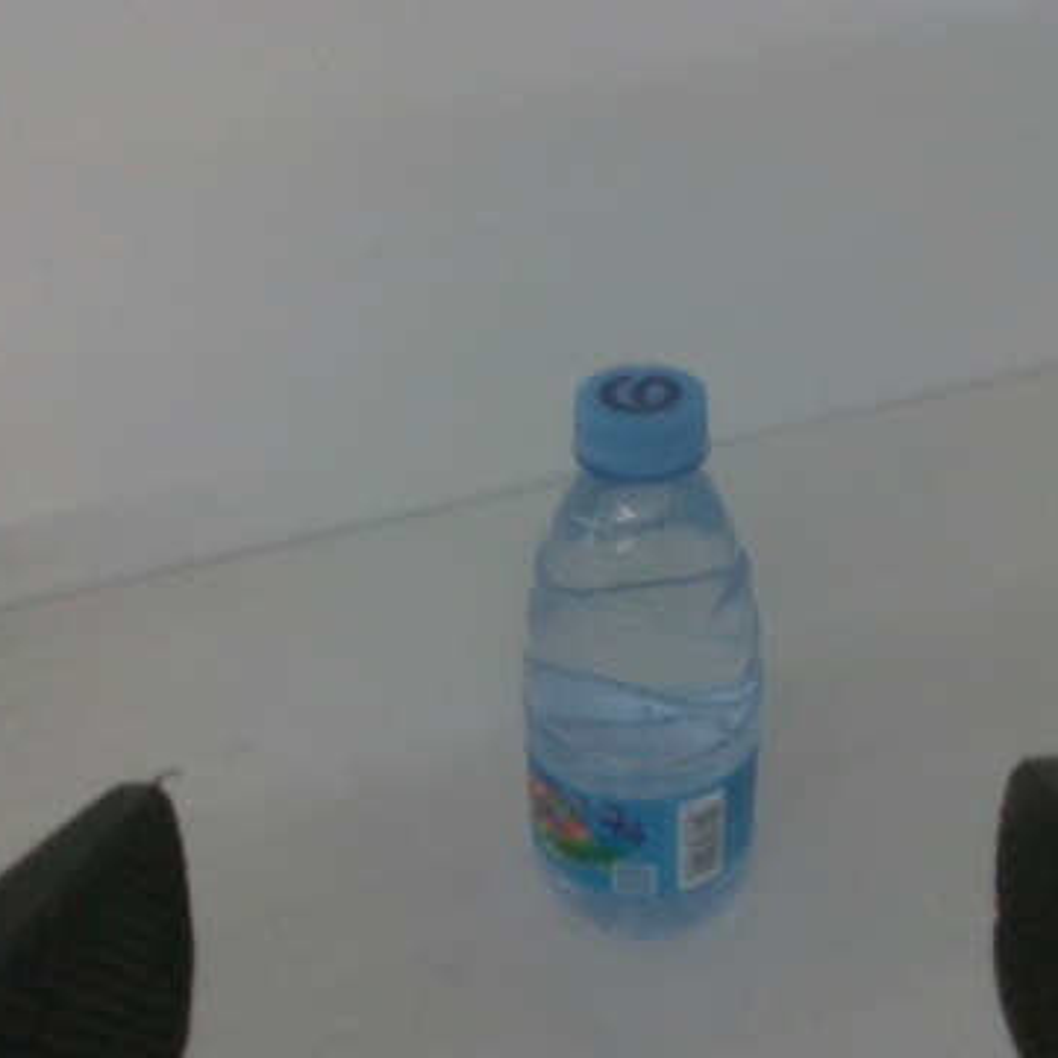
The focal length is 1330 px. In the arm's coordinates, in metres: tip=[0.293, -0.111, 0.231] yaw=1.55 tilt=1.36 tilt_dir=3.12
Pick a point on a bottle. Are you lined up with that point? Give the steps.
Bottle: pixel (642, 695)
Where the gripper would land if it went straight down: below the picture
Error right in the picture ≈ 0.018 m
Error up in the picture ≈ 0.165 m
Picture right, in the arm's axes = (cos(yaw), sin(yaw)) = (cos(1.55), sin(1.55)) = (0.021, 1.000)
Picture up, in the arm's axes = (-sin(yaw), cos(yaw)) = (-1.000, 0.021)
Move = error right × picture right + error up × picture up = 0.018 × (0.021, 1.000) + 0.165 × (-1.000, 0.021) = (-0.165, 0.021) m
New position = tip + move = (0.293, -0.111) + (-0.165, 0.021) = (0.128, -0.090) m
Length of the move = √((-0.165)² + 0.021²) = 0.166 m
Lined up (within 0.02 m)? 0.166 ≥ 0.02, so no
